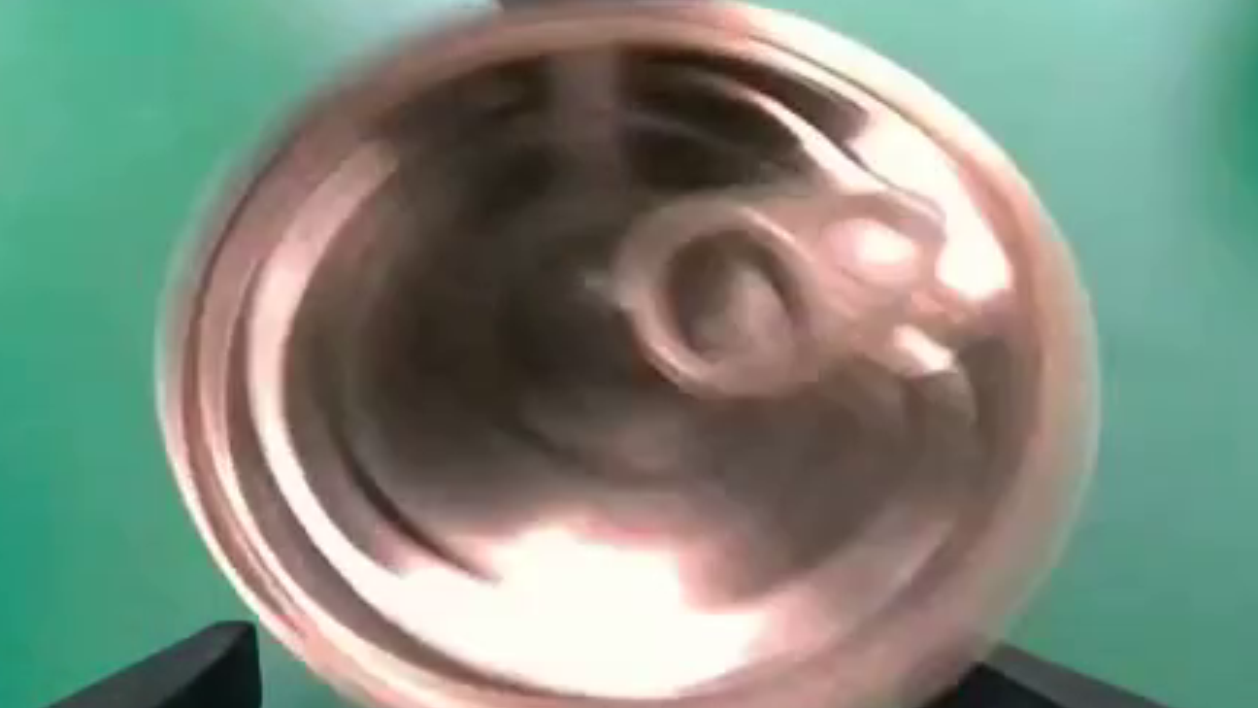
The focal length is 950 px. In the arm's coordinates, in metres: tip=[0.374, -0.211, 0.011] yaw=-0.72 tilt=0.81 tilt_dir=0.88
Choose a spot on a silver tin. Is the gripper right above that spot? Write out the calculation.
Silver tin: at (639, 531)
Where the gripper would land: (587, 660)
Gap right in the picture: about 0.005 m
Gap up in the picture: about 0.005 m
Picture right, in the arm's axes = (cos(yaw), sin(yaw)) = (cos(-0.72), sin(-0.72)) = (0.752, -0.659)
Picture up, in the arm's axes = (-sin(yaw), cos(yaw)) = (0.659, 0.752)
Move = gap right * picture right + gap up * picture up = 0.005 * (0.752, -0.659) + 0.005 * (0.659, 0.752) = (0.007, 0.000) m
Goal = tip + move = (0.374, -0.211) + (0.007, 0.000) = (0.381, -0.211) m
Distance to move = sqrt(0.007^2 + 0.000^2) = 0.007 m
Lined up (within 0.02 m)? 0.007 < 0.02, so yes
